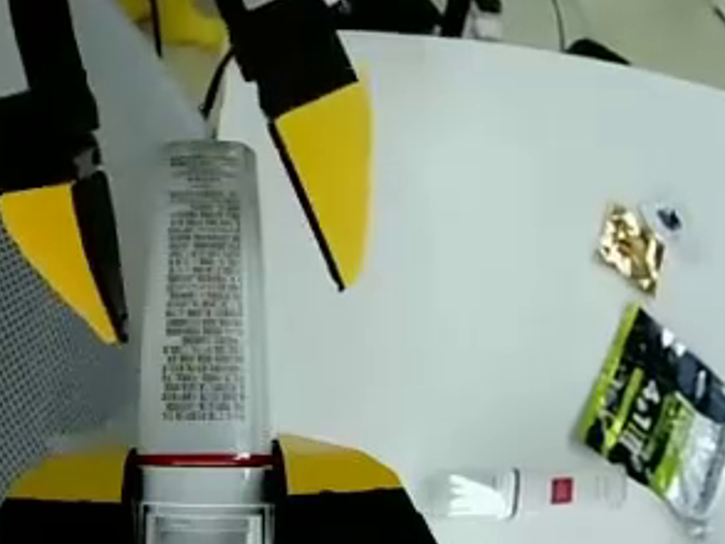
Is the distance from the camera to the point at (392, 297) greater than the distance to the point at (481, 45)? True or false?
False.
I'd like the distance from the camera to the point at (325, 77). Give it in inches.
4.0 inches.
For this image, determine the depth of the point at (228, 396). Give it in inches.
4.2 inches.
Give me the depth of the point at (204, 431). Give it in inches.
4.0 inches.
What distance is the point at (285, 488) from the camera at? Give it in inches.
3.6 inches.
camera to the point at (369, 35) distance pls
Give it in inches.
17.2 inches.
